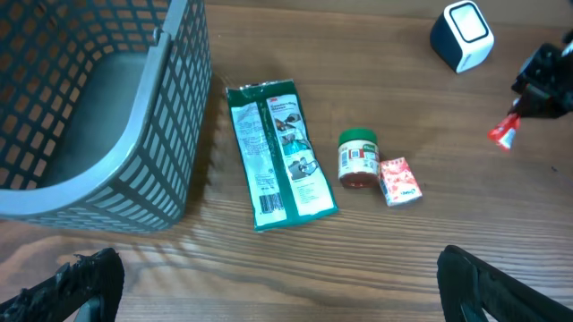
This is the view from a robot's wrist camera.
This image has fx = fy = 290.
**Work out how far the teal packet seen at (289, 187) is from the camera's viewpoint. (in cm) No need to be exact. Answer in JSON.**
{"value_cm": 49}

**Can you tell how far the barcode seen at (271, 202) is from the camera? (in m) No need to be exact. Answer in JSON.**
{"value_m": 0.47}

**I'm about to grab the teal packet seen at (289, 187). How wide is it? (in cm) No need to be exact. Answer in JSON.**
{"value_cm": 12}

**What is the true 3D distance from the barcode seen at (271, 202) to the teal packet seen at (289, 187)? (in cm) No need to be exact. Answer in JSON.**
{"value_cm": 4}

